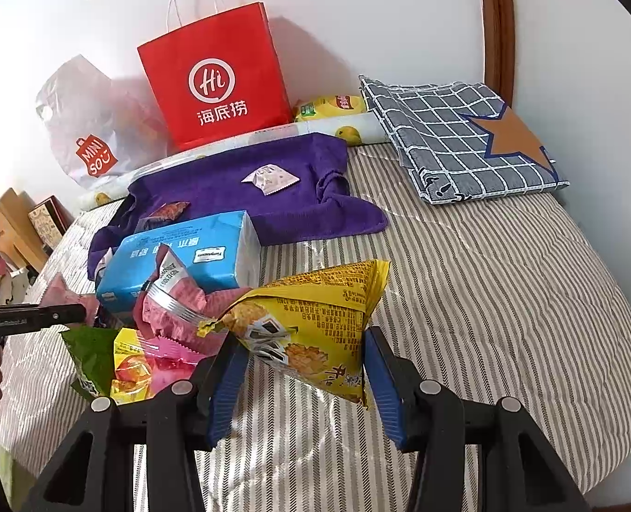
How far away from the viewer does the point at [117, 142] sit? Measure in cm. Just the number. 41.4
How far away from the viewer does the point at [454, 389] sit? Measure in cm. Just the number. 17.1
How far away from the viewer does the point at [157, 371] sit? Measure in cm. Just the number. 15.0
How far away from the viewer does the point at [463, 223] sit? Measure in cm. Just the number. 28.9
How far away from the viewer does the point at [451, 279] sit? Measure in cm. Just the number. 24.0
How far away from the viewer does the point at [357, 207] sit? Measure in cm. Just the number. 29.3
How far off is the point at [201, 99] from whoever took this picture? Measure in cm. Just the number. 42.0
